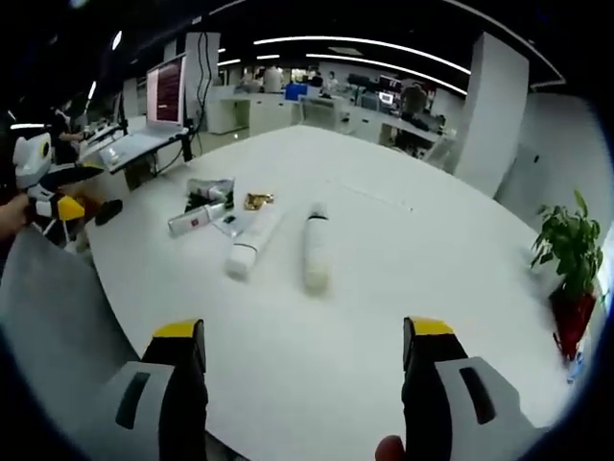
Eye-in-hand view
1. How much distance separates the camera from the point at (x=255, y=99)? Use cm. Round it.
~255 cm
2. Find the depth of the point at (x=246, y=240). Use cm. Round it.
~31 cm
3. Which of the point at (x=241, y=262) and the point at (x=419, y=236) is at the front, depth-wise?
The point at (x=241, y=262)
4. What is the true 3D distance from the point at (x=241, y=262) to the point at (x=246, y=240)? Use cm. Round it.
~4 cm
